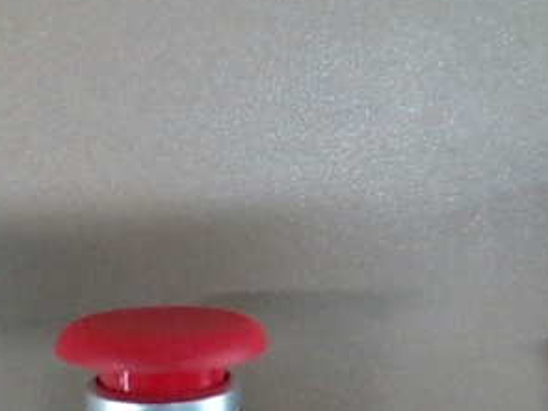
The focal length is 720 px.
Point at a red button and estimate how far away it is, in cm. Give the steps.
Position in the image: (155, 354)
Edges: (58, 355), (257, 355)
Apparent size = 257 − 58 = 199 px
Actual size ≈ 3.6 cm
Distance = focal length × actual size ÷ apparent size = 720 × 3.6 ÷ 199 = 13.0 cm
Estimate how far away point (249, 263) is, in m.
0.164
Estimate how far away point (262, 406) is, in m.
0.169
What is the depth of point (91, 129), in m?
0.161
